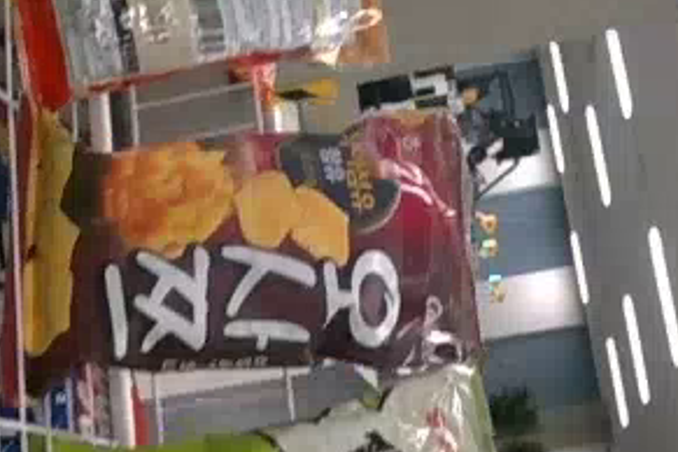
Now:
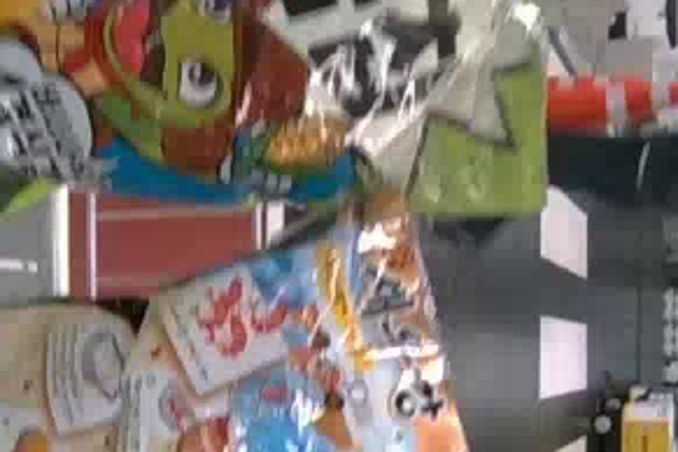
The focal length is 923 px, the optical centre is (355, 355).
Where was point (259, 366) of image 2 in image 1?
out of view
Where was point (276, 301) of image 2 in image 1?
out of view
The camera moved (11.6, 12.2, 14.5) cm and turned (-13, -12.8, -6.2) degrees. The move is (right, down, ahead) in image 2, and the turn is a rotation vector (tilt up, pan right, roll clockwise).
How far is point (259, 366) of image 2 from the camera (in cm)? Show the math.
Same point in image 1: out of view, so can't triangulate
Depth ≈ 27.4 cm
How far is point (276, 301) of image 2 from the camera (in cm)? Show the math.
Same point in image 1: out of view, so can't triangulate
Depth ≈ 27.8 cm
